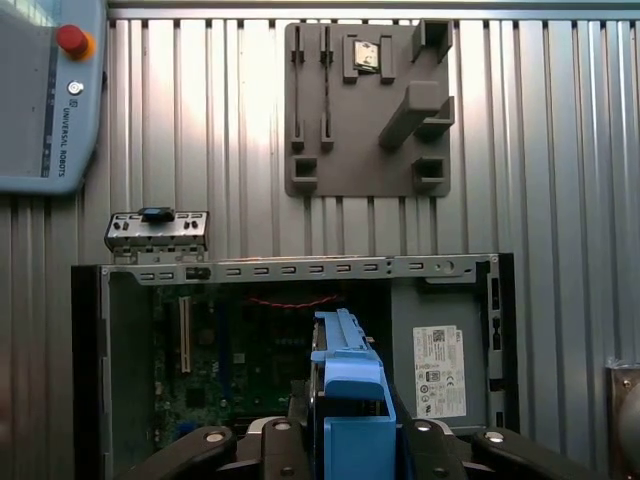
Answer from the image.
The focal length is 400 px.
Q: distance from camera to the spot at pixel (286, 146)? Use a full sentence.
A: In this image, the depth of the spot at pixel (286, 146) is roughly 49.1 cm.
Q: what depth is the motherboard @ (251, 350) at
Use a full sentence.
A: In camera coordinates, the motherboard @ (251, 350) has a depth of 46.8 cm.
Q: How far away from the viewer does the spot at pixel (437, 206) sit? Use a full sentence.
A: The estimated depth of the spot at pixel (437, 206) from the camera is 50.1 cm.
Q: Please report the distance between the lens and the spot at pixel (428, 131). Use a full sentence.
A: The picture puts the spot at pixel (428, 131) at a depth of 48.3 cm.
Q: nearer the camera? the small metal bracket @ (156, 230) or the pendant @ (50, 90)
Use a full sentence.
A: When the small metal bracket @ (156, 230) and the pendant @ (50, 90) are compared by distance to the camera, the closer is the small metal bracket.
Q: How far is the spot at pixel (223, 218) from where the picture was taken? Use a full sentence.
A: The picture puts the spot at pixel (223, 218) at a depth of 48.9 cm.
